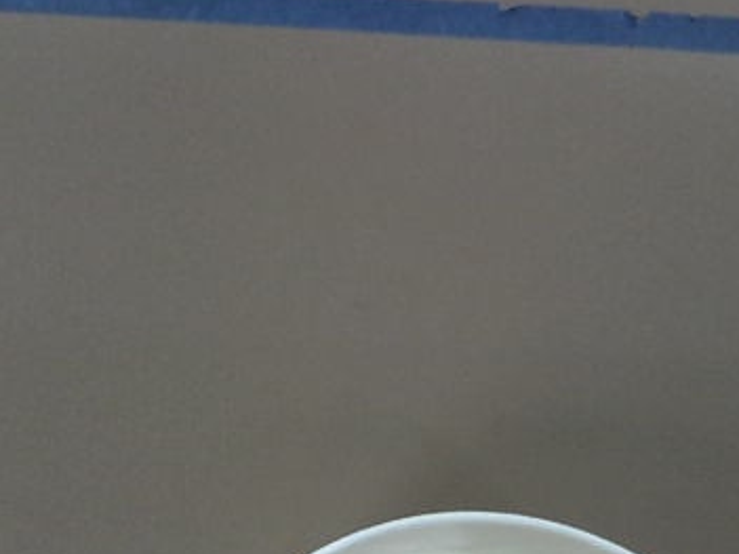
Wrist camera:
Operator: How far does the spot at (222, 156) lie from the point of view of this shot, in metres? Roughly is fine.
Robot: 0.23
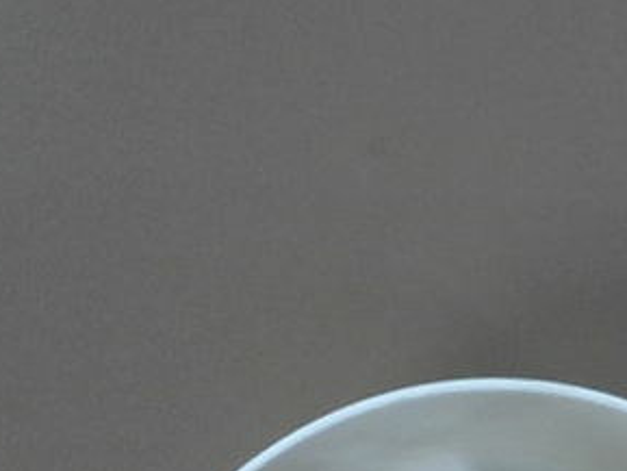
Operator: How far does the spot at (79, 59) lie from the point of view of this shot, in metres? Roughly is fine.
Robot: 0.21
